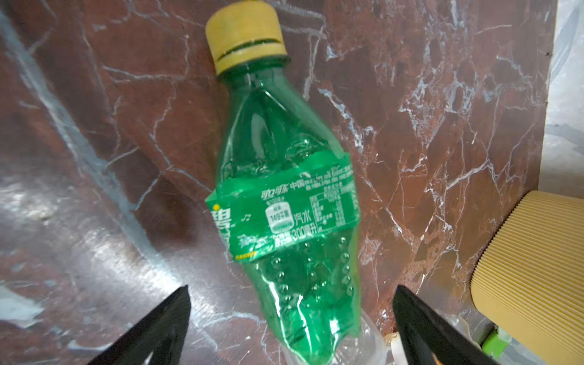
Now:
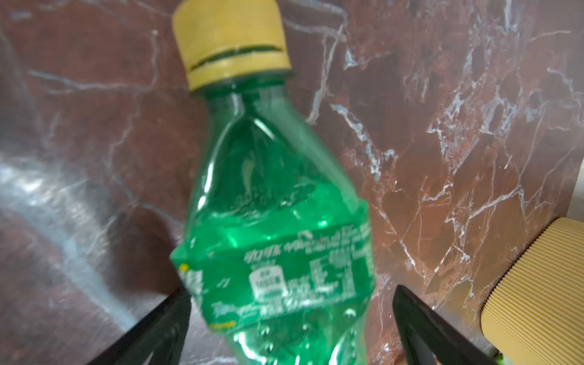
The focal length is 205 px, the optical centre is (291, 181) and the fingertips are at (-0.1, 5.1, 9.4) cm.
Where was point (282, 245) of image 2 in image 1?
[288, 184]
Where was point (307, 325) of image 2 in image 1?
[311, 258]
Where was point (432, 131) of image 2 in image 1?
[403, 110]
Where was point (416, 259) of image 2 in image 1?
[402, 226]
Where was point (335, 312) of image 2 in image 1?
[332, 240]
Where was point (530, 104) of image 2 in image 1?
[486, 87]
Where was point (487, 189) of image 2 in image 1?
[458, 162]
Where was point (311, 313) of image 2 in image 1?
[313, 242]
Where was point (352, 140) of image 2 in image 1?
[338, 118]
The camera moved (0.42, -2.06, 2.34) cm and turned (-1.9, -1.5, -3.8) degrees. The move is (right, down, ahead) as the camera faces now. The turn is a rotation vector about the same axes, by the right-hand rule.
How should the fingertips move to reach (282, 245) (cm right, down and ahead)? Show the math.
In image 1: (288, 184)
Lens distortion: small
Without the rotation = (288, 184) rotated by (1.9, 1.5, 3.8) degrees = (293, 177)
Parallax in y = 177 - 245 = -68 px
Pixels from centre = 177 - 181 = -4 px
Depth = (focal length * move down - pixels from centre * move ahead) / parallax = (205 * (-2.06) - (-4) * 2.34) / (-68) = (-422.3 - (-9.36)) / (-68) = -412.94 / (-68) = 6.1 cm
Right of the camera = (x - centre x) * depth / focal length = (282 - 291) * 6.1 / 205 = -0.3 cm
Down from the camera = (y - centre y) * depth / focal length = (245 - 181) * 6.1 / 205 = 1.9 cm
Offset = (right, down, depth) - fingertips = (-0.3, 1.9, 6.1) - (-0.1, 5.1, 9.4) = (-0.2, -3.2, -3.3) cm
Between the fingers? no
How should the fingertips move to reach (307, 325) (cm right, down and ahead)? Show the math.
In image 1: (311, 258)
Lens distortion: small
Without the rotation = (311, 258) rotated by (1.9, 1.5, 3.8) degrees = (311, 252)
Parallax in y = 252 - 325 = -73 px
Pixels from centre = 252 - 181 = 71 px
Depth = (focal length * move down - pixels from centre * move ahead) / parallax = (205 * (-2.06) - 71 * 2.34) / (-73) = (-422.3 - 166.14) / (-73) = -588.44 / (-73) = 8.1 cm
Right of the camera ≈ 0.6 cm
Down from the camera ≈ 5.3 cm
Offset = (right, down, depth) - fingertips = (0.6, 5.3, 8.1) - (-0.1, 5.1, 9.4) = (0.7, 0.2, -1.3) cm
Between the fingers? yes
